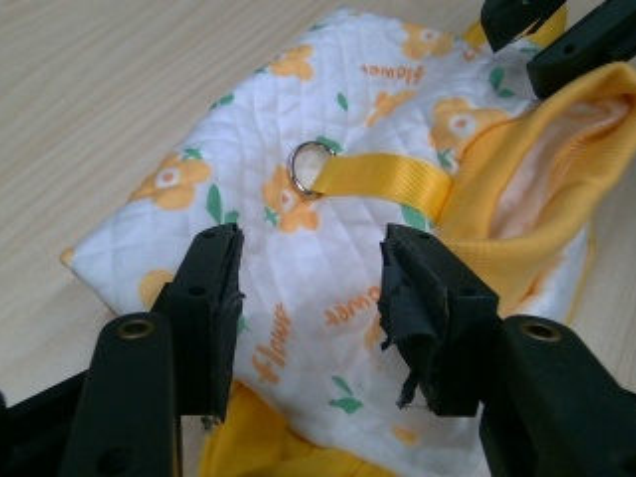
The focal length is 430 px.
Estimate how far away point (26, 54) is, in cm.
22.8
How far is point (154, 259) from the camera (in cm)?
11.4
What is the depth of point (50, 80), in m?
0.219
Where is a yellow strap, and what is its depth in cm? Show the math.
Position in the image: (382, 179)
Edge pixels: (323, 166), (447, 195)
Size in the image = √((447 - 323)² + (195 - 166)²) = 127 px
Real size ≈ 4.8 cm
Depth = focal length × real size / size in the image = 430 × 4.8 / 127 = 16.3 cm
